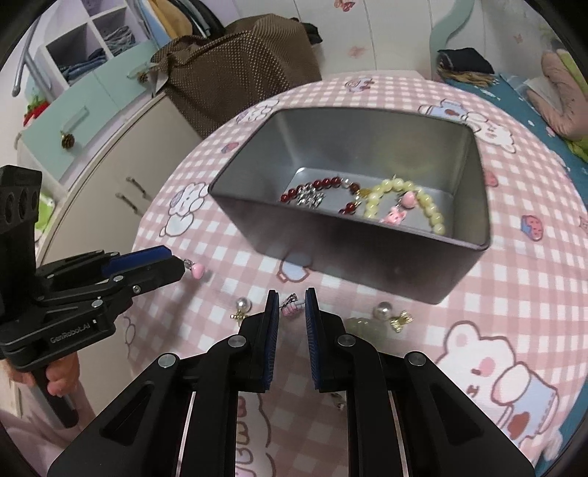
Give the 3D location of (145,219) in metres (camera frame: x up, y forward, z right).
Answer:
(0.033, 0.260, -0.193)

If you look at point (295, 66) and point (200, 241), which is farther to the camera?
point (295, 66)

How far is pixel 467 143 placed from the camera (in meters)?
0.10

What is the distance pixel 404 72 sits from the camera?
3.165 feet

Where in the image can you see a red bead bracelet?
(316,185)

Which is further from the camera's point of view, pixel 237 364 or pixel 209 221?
pixel 209 221

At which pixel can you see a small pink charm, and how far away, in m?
[290, 306], 0.144 m

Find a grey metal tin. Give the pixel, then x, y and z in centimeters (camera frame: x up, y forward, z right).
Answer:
(368, 264), at (-1.0, 11.0, 3.9)

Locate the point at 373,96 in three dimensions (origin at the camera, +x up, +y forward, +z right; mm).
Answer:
(211, 259, 120)

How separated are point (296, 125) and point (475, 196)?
0.14 metres

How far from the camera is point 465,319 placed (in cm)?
10.3

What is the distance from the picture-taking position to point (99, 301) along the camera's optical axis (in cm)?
8.2

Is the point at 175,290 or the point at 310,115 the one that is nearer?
the point at 310,115

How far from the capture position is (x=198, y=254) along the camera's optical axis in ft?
0.64

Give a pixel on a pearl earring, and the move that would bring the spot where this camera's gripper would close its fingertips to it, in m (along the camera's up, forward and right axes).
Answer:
(241, 306), offset (-0.008, 0.026, -0.035)

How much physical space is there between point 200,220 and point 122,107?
0.85m

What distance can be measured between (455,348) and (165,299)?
0.23 meters

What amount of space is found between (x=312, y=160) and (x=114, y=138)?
0.75 metres

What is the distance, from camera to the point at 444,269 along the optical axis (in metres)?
0.08

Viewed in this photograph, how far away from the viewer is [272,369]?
7.6cm

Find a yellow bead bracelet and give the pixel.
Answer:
[423, 206]

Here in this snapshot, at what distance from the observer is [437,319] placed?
110mm
